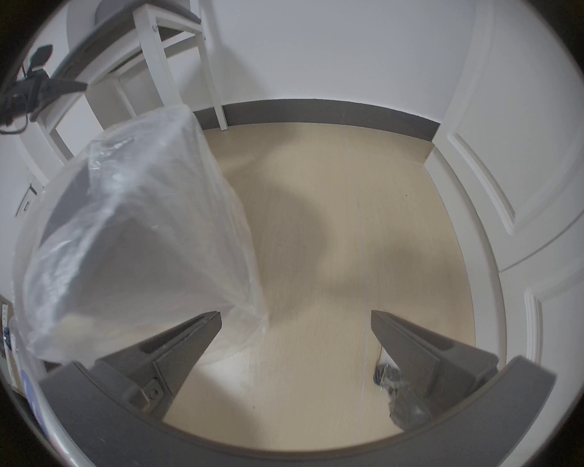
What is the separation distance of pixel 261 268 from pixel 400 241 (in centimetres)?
28.1

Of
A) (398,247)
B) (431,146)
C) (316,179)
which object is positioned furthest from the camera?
(431,146)

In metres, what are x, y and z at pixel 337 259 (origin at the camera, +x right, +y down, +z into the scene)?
(0.082, 0.046, 0.282)

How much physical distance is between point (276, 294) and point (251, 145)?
0.469 metres

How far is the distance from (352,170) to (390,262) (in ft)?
0.848

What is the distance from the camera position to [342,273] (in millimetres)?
268

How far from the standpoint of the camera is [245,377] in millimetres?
189

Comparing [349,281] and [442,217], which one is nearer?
[349,281]

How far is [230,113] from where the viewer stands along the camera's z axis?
537 millimetres

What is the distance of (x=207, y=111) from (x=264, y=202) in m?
0.545

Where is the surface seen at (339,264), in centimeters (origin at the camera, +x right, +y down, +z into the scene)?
(8.4, 5.6, 27.7)

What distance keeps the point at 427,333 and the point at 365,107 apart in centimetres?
69.3

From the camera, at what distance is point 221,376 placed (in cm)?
18.8

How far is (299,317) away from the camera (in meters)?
0.236

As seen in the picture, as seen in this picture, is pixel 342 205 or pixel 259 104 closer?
pixel 342 205

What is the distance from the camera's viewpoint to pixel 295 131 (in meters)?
0.528

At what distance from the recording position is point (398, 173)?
15.62 inches

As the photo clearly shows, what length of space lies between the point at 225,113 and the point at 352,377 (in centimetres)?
86.8

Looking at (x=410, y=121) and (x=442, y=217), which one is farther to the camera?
(x=410, y=121)

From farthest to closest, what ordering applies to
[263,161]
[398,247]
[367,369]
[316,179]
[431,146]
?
[431,146] > [263,161] > [316,179] > [398,247] > [367,369]

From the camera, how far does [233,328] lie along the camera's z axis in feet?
0.751

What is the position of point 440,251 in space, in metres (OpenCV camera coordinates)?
(0.327, 0.039, 0.274)

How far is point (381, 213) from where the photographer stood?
0.329m
